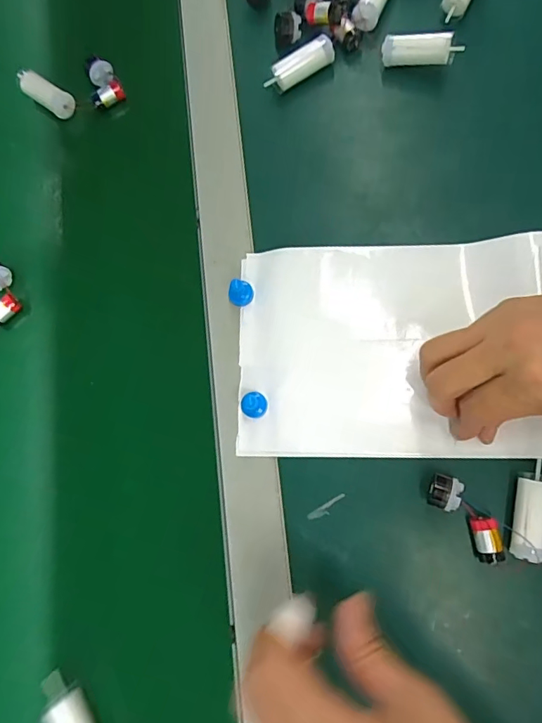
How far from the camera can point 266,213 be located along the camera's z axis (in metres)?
0.38

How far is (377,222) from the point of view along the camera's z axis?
0.37 meters

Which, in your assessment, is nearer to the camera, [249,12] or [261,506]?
[261,506]

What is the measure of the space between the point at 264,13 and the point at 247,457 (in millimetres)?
383

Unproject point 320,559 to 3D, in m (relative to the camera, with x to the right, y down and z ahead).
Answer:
(0.034, 0.133, 0.323)

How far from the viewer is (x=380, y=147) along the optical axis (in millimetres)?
383

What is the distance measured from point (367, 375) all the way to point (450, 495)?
0.10 metres

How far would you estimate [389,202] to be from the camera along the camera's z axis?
375 millimetres

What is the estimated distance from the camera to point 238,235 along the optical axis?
1.246 feet

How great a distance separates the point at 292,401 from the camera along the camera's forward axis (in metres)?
0.35

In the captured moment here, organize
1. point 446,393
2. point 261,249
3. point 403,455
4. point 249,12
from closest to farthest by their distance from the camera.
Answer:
point 446,393, point 403,455, point 261,249, point 249,12

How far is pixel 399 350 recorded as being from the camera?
0.35m

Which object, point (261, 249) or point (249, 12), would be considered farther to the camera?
point (249, 12)

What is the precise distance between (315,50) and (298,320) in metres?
0.22

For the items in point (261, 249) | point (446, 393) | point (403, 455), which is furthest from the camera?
point (261, 249)

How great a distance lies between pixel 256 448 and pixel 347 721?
0.583ft

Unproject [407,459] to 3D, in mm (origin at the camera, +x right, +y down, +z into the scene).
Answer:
(93, 67, 328)

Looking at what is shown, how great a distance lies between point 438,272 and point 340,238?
0.07 metres

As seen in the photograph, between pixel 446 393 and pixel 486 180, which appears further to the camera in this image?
pixel 486 180

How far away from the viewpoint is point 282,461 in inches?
13.42

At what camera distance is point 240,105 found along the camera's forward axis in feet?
1.33

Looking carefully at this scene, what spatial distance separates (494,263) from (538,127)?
0.409ft

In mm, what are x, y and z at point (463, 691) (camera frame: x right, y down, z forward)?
(118, 203, 295)
